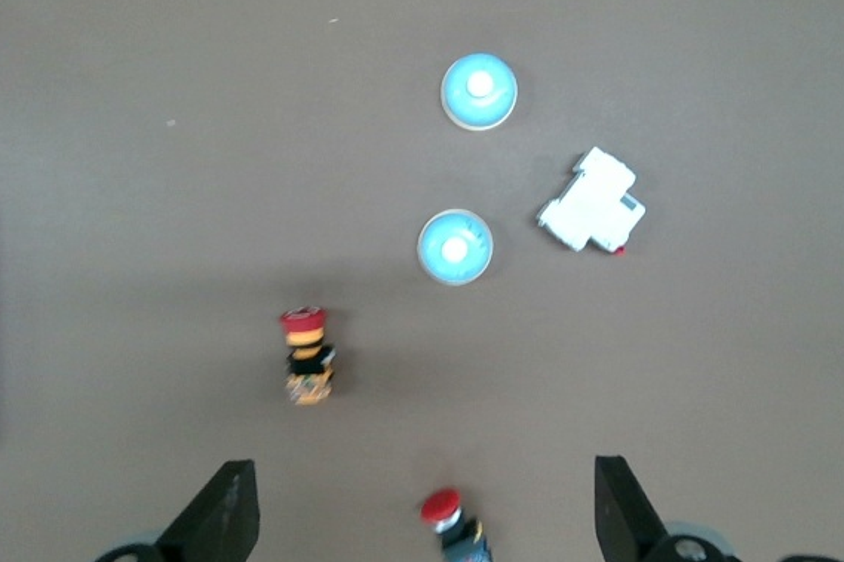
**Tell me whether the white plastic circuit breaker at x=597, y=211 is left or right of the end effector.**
Measured against the claw, the white plastic circuit breaker at x=597, y=211 lies right.

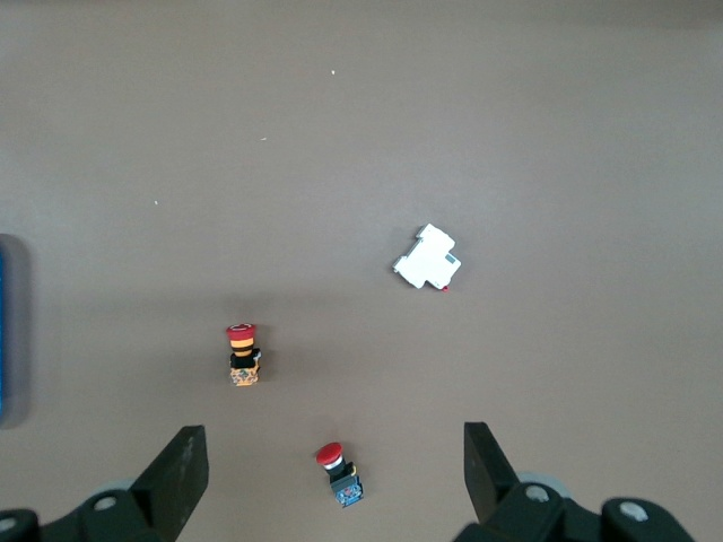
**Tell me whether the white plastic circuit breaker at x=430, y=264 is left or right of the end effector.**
Measured against the claw, the white plastic circuit breaker at x=430, y=264 lies right.

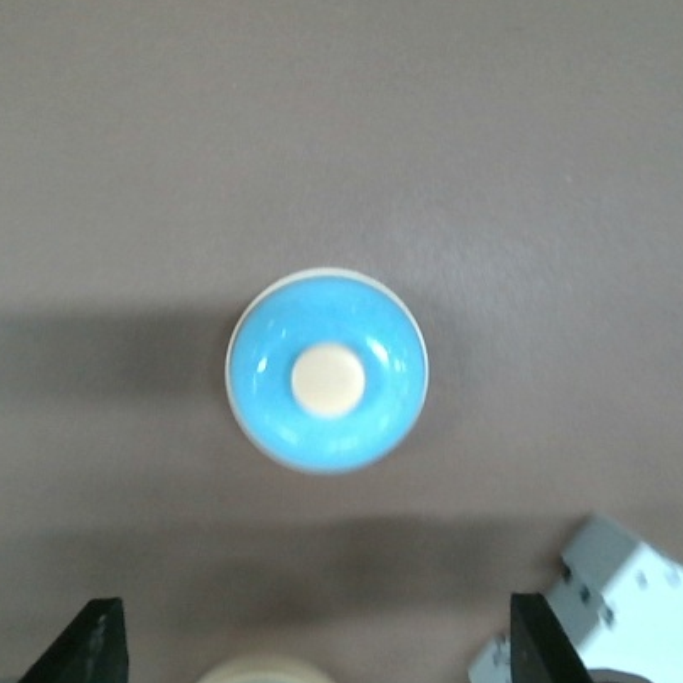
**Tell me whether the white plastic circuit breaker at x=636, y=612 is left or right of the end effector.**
Measured against the claw, the white plastic circuit breaker at x=636, y=612 lies right.

